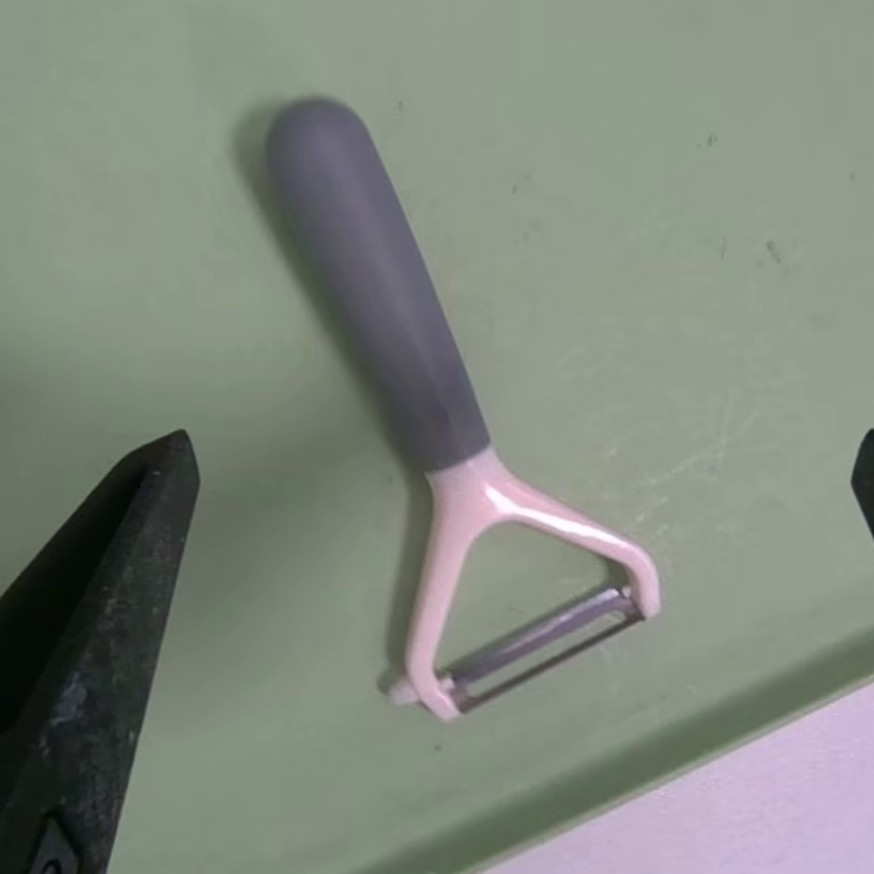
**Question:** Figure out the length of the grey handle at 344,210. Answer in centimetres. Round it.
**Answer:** ~9 centimetres

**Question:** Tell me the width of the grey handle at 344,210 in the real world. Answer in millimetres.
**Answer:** ~22 millimetres

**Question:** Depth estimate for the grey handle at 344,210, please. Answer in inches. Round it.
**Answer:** ~7 inches

